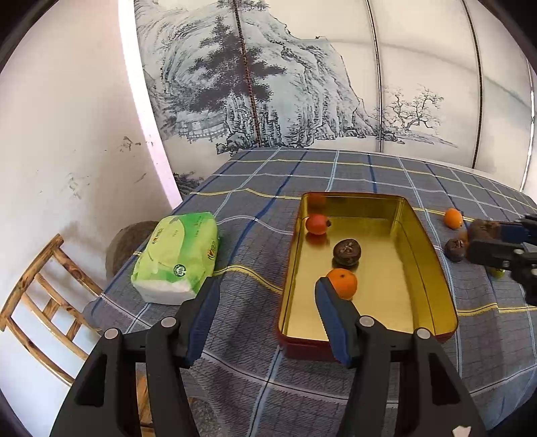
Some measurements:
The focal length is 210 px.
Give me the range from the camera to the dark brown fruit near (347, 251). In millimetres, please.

249 millimetres.

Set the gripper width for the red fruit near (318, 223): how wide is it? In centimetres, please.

3.3 centimetres.

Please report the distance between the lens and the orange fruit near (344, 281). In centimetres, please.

20.4 centimetres.

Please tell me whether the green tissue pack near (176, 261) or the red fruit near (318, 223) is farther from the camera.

The red fruit.

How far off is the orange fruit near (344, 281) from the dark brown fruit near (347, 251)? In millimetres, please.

57 millimetres.

